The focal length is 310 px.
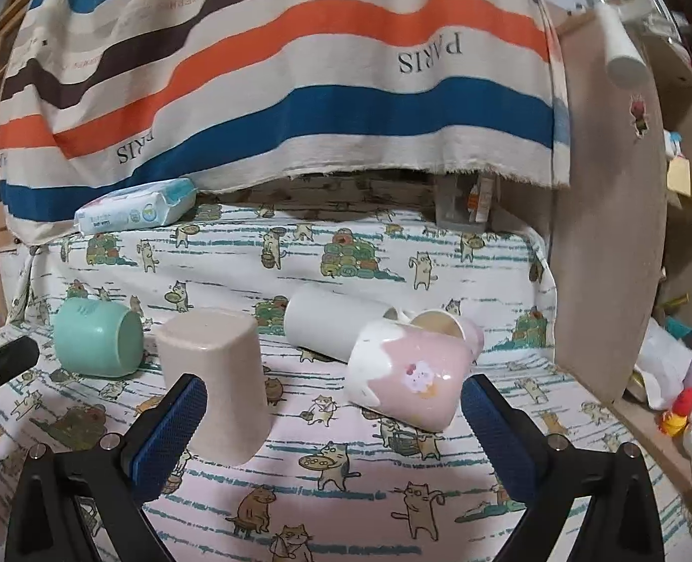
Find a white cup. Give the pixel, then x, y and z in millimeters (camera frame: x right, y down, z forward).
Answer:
[335, 327], at (-12, 49, 326)

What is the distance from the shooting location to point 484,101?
0.285m

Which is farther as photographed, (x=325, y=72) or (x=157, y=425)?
(x=325, y=72)

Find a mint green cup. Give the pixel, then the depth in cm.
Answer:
(98, 345), 23.2 cm

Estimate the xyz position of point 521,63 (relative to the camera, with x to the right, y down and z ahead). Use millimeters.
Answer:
(232, -284, 273)

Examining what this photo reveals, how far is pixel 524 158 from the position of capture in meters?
0.310

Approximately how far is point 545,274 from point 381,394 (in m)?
0.318

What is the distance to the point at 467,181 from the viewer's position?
1.177 ft

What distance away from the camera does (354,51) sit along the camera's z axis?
0.308m

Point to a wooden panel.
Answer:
[609, 225]

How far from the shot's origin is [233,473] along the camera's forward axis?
18.0 cm

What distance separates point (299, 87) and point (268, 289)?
0.872 feet

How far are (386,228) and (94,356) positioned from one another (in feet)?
1.252

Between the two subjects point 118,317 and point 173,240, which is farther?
point 173,240

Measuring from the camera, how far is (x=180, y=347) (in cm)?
16.8

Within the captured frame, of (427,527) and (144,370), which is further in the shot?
(144,370)

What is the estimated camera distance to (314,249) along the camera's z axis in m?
0.390

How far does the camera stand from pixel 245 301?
16.19 inches

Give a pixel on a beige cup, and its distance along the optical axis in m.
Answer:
(215, 382), 0.171 m

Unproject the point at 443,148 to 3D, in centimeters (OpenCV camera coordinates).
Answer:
(11.8, -16.0, 33.4)

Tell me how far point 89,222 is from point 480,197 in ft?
1.952
